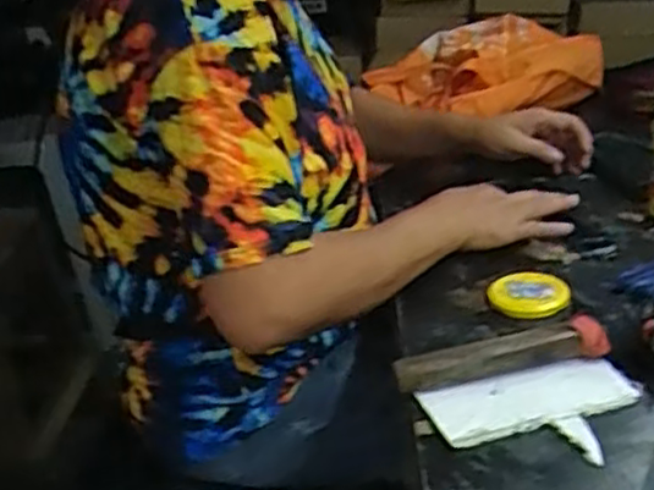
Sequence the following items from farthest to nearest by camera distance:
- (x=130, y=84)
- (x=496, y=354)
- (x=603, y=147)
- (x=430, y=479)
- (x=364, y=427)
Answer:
(x=603, y=147) → (x=364, y=427) → (x=130, y=84) → (x=496, y=354) → (x=430, y=479)

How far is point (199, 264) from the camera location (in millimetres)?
713

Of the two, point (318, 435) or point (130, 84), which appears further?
point (318, 435)

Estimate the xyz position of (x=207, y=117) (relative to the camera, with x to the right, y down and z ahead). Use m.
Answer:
(-0.099, -0.105, 0.703)

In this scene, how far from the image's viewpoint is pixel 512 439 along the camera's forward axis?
0.592 meters

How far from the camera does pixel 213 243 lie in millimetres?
692

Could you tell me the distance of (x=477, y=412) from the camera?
0.619 meters

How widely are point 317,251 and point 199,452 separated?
11.74 inches

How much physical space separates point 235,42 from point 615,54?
3.811 ft

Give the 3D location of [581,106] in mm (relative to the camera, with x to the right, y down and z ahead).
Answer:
(370, -201, 1209)

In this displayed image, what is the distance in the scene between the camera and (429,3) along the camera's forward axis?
162.7 centimetres

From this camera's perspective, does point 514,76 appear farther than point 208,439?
Yes

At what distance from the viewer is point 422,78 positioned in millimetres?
1203

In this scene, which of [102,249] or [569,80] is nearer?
[102,249]

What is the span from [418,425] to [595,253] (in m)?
0.312

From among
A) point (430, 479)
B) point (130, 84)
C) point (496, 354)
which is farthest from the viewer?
point (130, 84)

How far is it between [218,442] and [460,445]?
0.342 metres

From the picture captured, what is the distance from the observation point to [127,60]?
0.772 meters

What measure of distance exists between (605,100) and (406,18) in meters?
0.544

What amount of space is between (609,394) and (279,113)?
1.132 ft

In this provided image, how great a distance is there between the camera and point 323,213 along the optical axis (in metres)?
0.827

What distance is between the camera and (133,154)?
803 mm

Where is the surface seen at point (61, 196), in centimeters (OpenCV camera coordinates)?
(-74.3, -13.7, 241.6)
